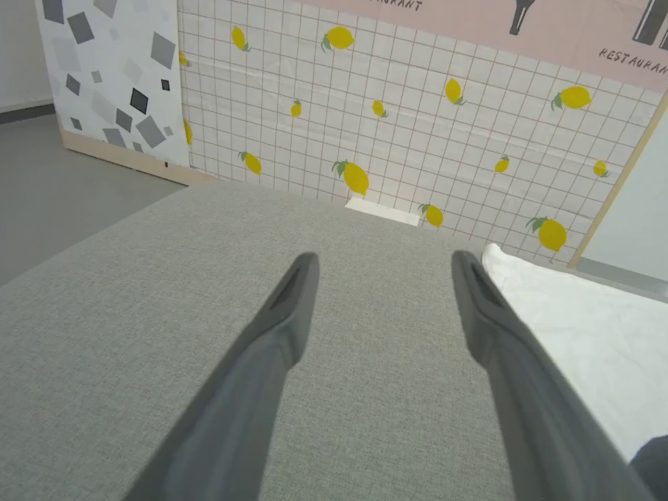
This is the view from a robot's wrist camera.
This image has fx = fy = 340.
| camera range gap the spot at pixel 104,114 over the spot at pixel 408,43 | 42.0 centimeters |
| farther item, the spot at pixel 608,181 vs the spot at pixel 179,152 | the spot at pixel 179,152 |
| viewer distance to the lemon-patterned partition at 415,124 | 90.2 centimeters |
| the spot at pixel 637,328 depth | 36.5 centimeters |
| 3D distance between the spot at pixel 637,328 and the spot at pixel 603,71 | 65.5 centimeters |
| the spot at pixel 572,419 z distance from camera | 6.6 centimeters |
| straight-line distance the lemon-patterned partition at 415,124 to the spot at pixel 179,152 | 80.5 centimeters |
